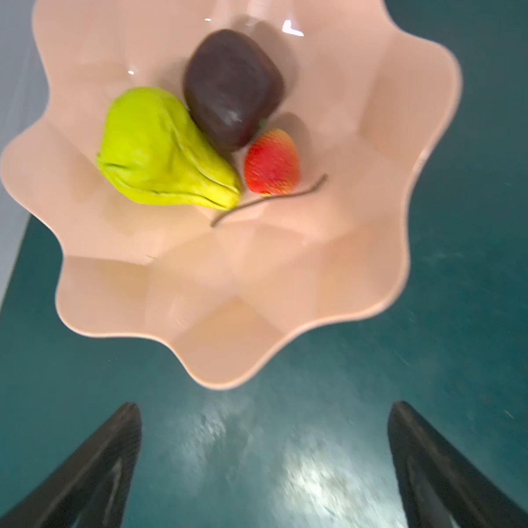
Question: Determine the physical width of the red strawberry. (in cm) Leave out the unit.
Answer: 3.4

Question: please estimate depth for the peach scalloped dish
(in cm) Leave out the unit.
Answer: 19.0

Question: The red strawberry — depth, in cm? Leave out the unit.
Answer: 18.1

